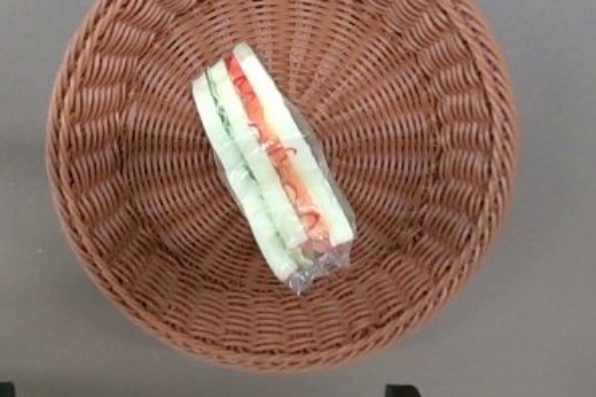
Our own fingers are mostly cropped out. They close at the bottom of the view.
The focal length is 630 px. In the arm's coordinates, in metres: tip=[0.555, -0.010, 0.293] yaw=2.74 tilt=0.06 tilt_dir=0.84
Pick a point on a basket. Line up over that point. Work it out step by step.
Basket: pixel (370, 39)
Where the gripper would land: (235, 209)
Offset right in the picture ~ 0.087 m
Offset up in the picture ~ 0.095 m
Picture right, in the arm's axes = (cos(yaw), sin(yaw)) = (cos(2.74), sin(2.74)) = (-0.920, 0.391)
Picture up, in the arm's axes = (-sin(yaw), cos(yaw)) = (-0.391, -0.920)
Move = offset right * picture right + offset up * picture up = 0.087 * (-0.920, 0.391) + 0.095 * (-0.391, -0.920) = (-0.117, -0.053) m
Goal = tip + move = (0.555, -0.010) + (-0.117, -0.053) = (0.438, -0.063) m
Distance to move = sqrt((-0.117)**2 + (-0.053)**2) = 0.128 m
Lined up to begin with (within 0.02 m)? 0.128 >= 0.02, so no
